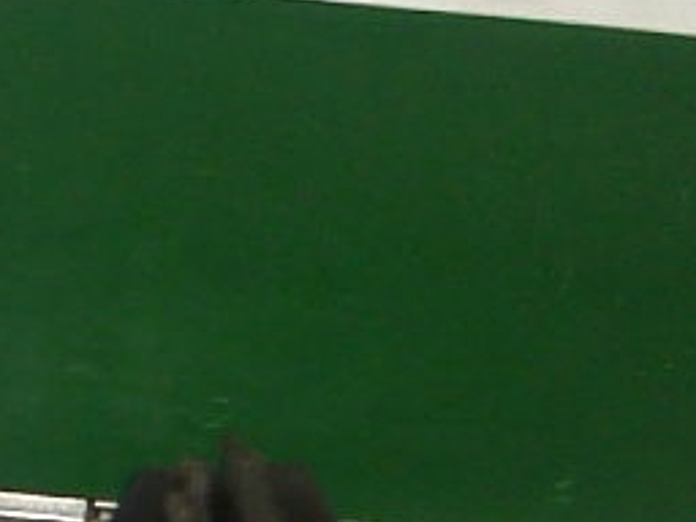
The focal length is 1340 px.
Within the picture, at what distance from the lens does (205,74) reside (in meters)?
0.340

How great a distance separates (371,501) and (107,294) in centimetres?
7.7

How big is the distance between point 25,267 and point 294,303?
6.4 cm

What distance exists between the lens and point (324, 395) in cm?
30.5

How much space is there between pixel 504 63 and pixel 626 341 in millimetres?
81

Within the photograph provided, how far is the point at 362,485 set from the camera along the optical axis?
11.70 inches

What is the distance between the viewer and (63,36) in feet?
1.113

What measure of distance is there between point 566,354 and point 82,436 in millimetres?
114

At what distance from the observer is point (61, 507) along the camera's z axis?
284mm

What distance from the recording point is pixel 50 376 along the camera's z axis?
0.298 meters

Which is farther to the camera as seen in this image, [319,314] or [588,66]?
[588,66]

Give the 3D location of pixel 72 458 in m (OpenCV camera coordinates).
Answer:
(-0.061, 0.043, 0.291)

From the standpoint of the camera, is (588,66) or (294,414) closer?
(294,414)

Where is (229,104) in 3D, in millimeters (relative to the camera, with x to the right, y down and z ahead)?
(-30, -40, 337)

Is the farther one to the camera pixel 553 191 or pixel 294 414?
pixel 553 191

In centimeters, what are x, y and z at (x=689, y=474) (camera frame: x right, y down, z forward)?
(7.6, 4.8, 31.3)

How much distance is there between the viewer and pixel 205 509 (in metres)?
0.099

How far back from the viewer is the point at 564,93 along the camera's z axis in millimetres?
354

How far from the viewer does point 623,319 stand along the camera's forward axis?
1.072 ft

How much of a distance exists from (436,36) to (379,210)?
0.057m
